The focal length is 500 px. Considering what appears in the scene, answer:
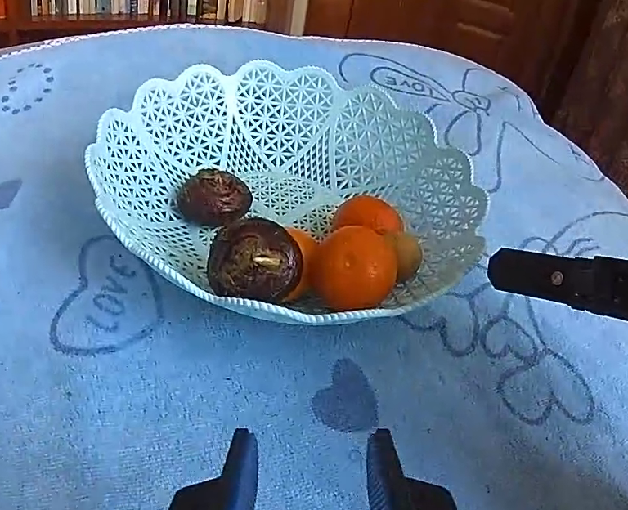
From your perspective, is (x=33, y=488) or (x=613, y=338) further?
(x=613, y=338)

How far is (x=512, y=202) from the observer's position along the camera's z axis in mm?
379

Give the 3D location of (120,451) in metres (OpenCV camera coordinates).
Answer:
(-0.077, 0.076, 0.178)

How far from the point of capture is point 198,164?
0.316 metres

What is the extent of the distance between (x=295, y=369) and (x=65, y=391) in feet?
0.343

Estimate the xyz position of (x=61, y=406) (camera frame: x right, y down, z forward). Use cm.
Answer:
(-10.7, 6.1, 18.6)

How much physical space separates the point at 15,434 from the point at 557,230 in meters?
0.382

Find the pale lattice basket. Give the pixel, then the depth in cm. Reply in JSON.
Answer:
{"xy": [281, 112], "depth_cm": 34.3}

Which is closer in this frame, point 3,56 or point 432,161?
point 432,161

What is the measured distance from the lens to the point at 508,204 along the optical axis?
0.374 m

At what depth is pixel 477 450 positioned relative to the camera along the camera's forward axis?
20.7 centimetres

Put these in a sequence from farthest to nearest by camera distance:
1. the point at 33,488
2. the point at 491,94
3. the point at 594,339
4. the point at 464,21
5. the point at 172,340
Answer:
the point at 464,21, the point at 491,94, the point at 594,339, the point at 172,340, the point at 33,488

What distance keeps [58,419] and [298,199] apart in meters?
0.196

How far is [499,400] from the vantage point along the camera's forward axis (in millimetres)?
231

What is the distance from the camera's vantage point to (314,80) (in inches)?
13.37

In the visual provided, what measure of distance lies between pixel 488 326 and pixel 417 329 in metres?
0.046

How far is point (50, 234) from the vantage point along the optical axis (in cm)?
26.1

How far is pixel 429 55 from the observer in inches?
22.85
